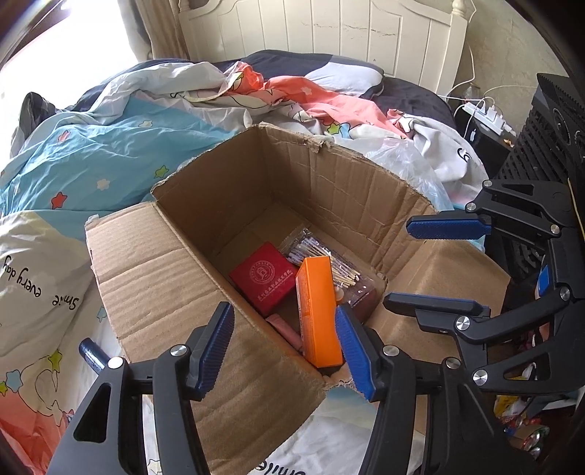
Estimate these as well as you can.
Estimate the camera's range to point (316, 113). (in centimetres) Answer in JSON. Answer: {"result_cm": 44.6}
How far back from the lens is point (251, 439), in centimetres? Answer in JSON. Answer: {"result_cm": 8.2}
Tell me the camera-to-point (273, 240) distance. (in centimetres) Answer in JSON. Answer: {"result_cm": 33.8}
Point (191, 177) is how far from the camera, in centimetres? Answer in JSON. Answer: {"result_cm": 23.2}
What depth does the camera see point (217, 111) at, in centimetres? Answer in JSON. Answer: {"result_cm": 41.7}
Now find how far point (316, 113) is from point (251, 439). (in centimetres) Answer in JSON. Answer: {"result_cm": 55.5}
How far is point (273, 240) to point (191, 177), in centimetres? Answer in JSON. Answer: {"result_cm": 15.4}
